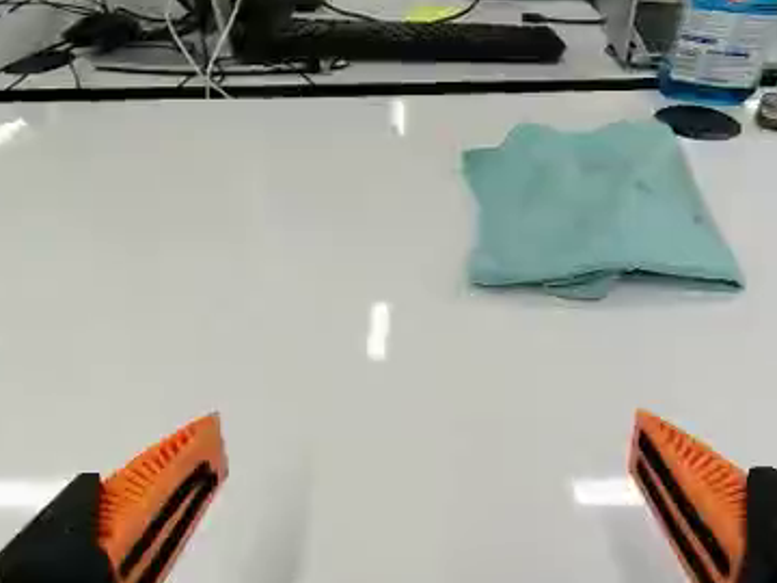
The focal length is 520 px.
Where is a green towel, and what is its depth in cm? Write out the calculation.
Location: (601, 210)
Edges: (475, 213), (703, 203)
Apparent span = √((703 − 475)² + (213 − 203)²) = 228 px
Actual span ≈ 18.5 cm
Distance = focal length × actual span / apparent span = 520 × 18.5 / 228 = 42.2 cm
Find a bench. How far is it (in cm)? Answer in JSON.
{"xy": [143, 296], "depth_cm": 36.2}
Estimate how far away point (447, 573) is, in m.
0.226
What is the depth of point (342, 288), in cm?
36.8
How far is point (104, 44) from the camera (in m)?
0.684
